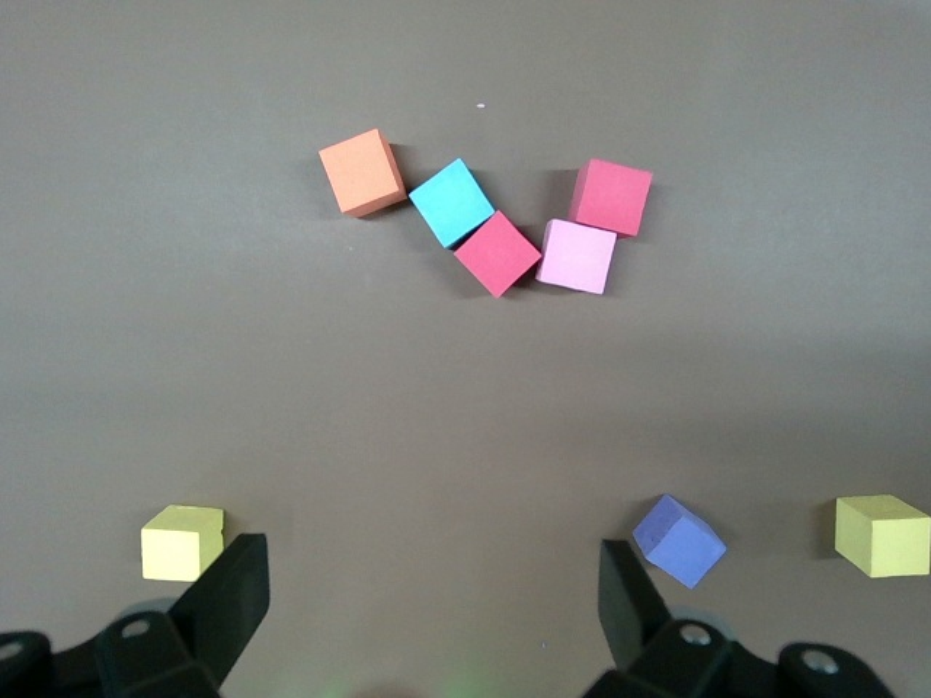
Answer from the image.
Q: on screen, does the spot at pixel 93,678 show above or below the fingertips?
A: Below
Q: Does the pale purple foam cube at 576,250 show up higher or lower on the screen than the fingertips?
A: Higher
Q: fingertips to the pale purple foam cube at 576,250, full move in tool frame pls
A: 11.1cm to the right, 12.8cm up, 38.3cm forward
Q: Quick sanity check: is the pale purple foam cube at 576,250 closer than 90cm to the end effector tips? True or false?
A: True
